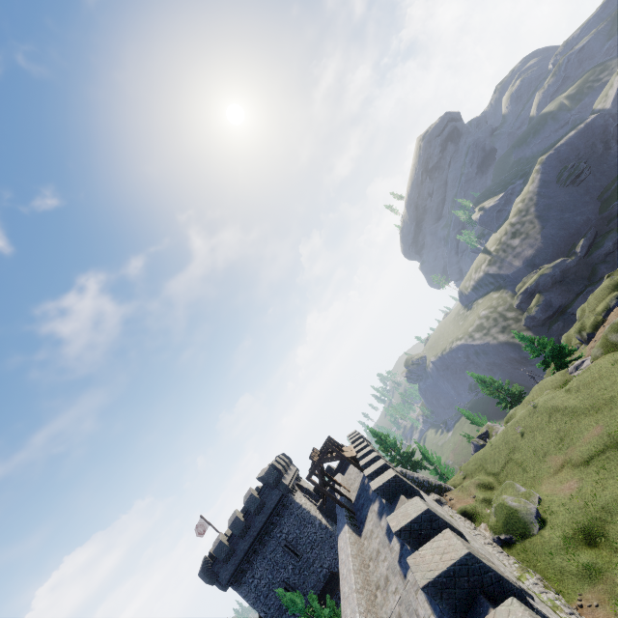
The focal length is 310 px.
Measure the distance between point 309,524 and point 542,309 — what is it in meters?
72.9

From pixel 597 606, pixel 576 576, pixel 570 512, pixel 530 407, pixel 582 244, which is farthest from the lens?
pixel 582 244

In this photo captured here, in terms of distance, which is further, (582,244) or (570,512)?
(582,244)

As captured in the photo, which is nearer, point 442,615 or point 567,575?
point 442,615

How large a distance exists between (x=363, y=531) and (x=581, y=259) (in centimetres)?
8774

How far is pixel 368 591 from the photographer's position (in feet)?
42.6

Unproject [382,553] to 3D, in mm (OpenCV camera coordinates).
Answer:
(3476, 11518, 14539)

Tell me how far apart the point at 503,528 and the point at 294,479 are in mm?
21631

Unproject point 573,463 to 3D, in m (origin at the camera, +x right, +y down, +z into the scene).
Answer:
(20.71, 12.08, 24.23)

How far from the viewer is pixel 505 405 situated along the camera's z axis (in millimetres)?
46188

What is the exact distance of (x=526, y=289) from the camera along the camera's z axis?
7881 cm

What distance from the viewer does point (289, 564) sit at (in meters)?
30.5

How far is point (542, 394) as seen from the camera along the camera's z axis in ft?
116

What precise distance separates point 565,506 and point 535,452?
26.6 ft

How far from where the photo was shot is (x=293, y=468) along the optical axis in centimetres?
4059

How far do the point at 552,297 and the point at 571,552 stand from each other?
7187cm

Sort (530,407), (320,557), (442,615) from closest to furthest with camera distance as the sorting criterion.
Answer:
(442,615), (320,557), (530,407)

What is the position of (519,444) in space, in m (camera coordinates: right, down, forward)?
(21.54, 13.85, 31.55)

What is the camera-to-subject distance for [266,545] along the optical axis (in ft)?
102

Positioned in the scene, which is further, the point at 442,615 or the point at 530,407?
the point at 530,407

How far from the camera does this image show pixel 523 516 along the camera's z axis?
2230 cm

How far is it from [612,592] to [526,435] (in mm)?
17062
